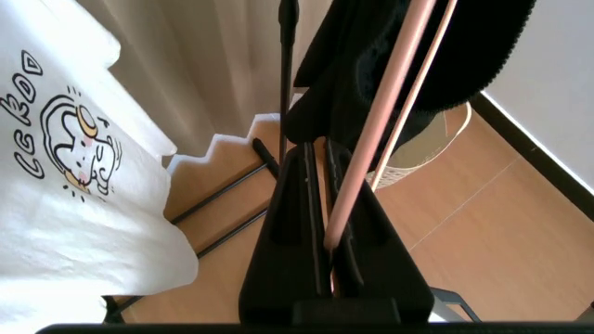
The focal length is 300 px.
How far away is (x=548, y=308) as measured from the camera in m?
1.114

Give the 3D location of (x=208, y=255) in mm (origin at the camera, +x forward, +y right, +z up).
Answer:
(1132, -325, -332)

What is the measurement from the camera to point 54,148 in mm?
397

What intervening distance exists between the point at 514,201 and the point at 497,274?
0.337m

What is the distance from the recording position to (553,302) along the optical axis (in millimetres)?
1123

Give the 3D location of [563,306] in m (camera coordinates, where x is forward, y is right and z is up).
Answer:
(1.119, 0.999, -0.520)

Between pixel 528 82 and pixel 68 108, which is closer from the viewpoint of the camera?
pixel 68 108

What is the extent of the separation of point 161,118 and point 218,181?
403 millimetres

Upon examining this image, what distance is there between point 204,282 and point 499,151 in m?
1.402

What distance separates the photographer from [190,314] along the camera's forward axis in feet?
3.465

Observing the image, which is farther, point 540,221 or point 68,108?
point 540,221

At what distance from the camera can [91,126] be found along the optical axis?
48.4 centimetres

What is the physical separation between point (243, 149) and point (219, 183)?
18.0 centimetres

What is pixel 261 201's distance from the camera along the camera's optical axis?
1.220m

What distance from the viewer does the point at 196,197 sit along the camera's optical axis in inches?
47.89

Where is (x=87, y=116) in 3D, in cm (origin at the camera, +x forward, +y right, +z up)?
(47.5, -32.8, 8.0)

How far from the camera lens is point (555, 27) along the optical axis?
1.036 meters

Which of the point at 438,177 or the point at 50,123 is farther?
the point at 438,177

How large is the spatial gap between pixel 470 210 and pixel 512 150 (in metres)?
0.400

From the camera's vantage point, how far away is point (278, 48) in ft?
3.196

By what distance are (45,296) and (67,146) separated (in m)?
0.206
